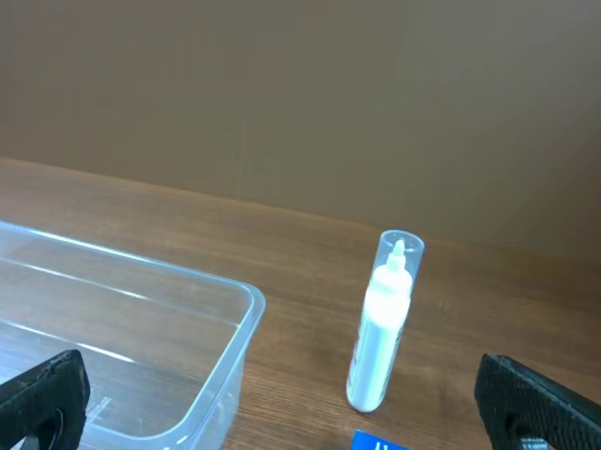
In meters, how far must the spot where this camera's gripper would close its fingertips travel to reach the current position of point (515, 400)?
0.047

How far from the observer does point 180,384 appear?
0.312 m

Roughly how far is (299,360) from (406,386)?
91mm

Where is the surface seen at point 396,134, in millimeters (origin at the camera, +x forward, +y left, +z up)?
(551, -129, 123)

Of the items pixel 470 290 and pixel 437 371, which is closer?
pixel 437 371

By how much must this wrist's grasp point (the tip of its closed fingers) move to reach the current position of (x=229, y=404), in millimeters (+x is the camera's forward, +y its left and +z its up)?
(180, 46, -88)

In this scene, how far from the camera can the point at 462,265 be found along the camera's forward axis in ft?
1.775

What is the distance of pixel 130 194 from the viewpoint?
623 mm

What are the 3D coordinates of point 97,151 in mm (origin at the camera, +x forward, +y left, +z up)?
(670, 340, 123)

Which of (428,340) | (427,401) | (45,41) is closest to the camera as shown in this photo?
(427,401)

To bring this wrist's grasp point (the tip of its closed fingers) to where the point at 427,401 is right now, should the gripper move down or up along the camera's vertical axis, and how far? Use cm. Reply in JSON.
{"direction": "down", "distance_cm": 10.8}

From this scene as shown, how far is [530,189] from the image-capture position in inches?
21.49

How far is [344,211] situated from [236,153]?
18.8cm

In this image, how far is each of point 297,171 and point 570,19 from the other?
0.374 m

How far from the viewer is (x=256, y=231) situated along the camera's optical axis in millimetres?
558

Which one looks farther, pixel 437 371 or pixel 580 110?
pixel 580 110

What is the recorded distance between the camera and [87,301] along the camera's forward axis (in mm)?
384

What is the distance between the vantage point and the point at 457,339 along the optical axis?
402mm

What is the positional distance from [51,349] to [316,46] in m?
0.447

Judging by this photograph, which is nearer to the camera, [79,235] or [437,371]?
[437,371]

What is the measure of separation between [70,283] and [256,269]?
0.631ft

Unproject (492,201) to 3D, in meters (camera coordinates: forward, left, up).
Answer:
(0.564, -0.265, 0.032)

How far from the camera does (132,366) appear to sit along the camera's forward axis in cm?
32.1

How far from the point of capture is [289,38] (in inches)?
20.72

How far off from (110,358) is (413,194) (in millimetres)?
435

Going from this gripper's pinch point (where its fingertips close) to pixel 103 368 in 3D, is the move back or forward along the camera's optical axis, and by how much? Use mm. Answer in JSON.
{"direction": "forward", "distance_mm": 221}

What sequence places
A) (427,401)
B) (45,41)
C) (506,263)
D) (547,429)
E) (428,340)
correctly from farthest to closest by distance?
1. (45,41)
2. (506,263)
3. (428,340)
4. (427,401)
5. (547,429)
